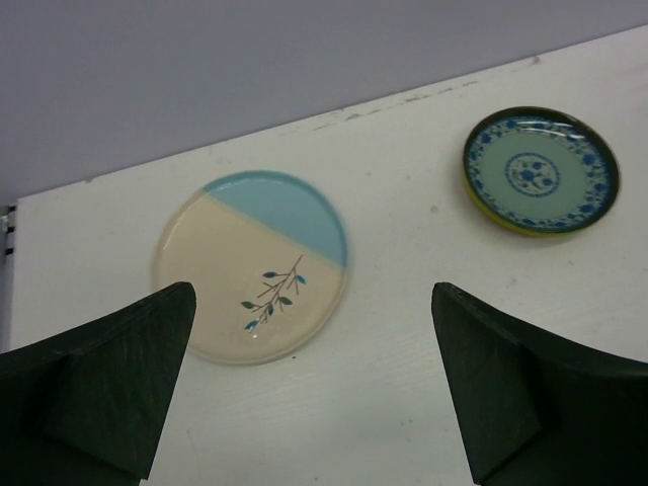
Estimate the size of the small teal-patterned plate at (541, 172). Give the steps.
Actual size ≈ 14.8 cm
Edge pixels: (464, 171), (618, 171)
Size in pixels = 618 - 464 = 154 px
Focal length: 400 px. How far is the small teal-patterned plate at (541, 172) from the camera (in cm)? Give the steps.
Depth = focal length * actual size / size in pixels = 400 * 14.8 / 154 = 38.4 cm
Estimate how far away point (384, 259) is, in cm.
39.9
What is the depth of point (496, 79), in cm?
46.6
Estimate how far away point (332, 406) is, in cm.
35.4
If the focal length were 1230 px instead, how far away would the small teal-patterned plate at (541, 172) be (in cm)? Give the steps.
Depth = focal length * actual size / size in pixels = 1230 * 14.8 / 154 = 118.2 cm
